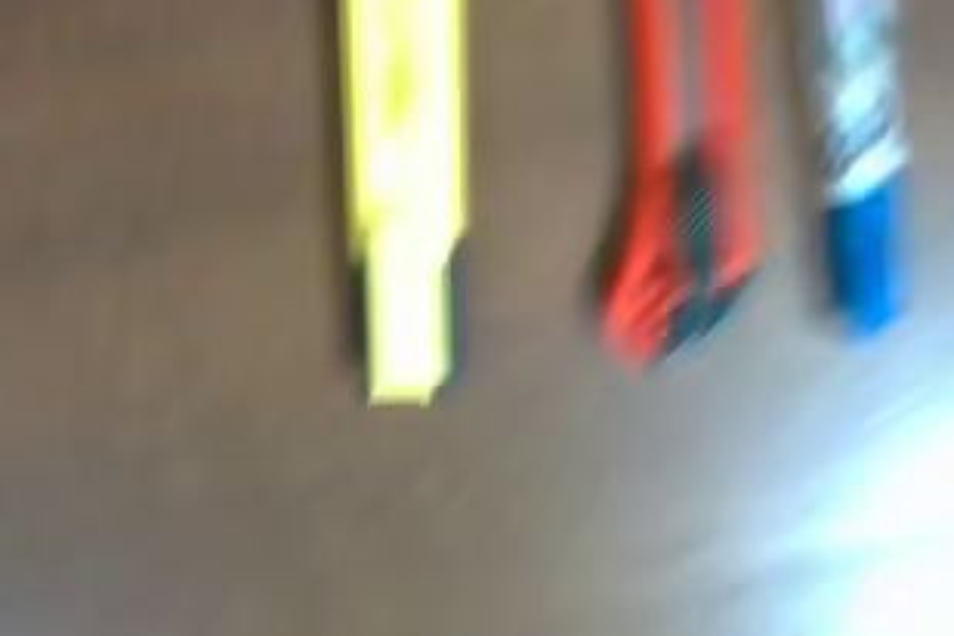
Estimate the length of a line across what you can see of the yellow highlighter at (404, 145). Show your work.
True span ≈ 2.9 cm
Edge pixels: (344, 145), (467, 145)
Apparent span = 467 - 344 = 123 px
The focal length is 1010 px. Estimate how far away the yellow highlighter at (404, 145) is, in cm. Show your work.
Distance from the camera = focal length · true span / apparent span = 1010 · 2.9 / 123 = 23.8 cm
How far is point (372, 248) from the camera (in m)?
0.238
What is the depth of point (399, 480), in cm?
26.4
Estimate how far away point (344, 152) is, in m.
0.246
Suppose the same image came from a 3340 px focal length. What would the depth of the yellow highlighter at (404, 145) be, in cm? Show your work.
Distance from the camera = focal length · true span / apparent span = 3340 · 2.9 / 123 = 78.7 cm
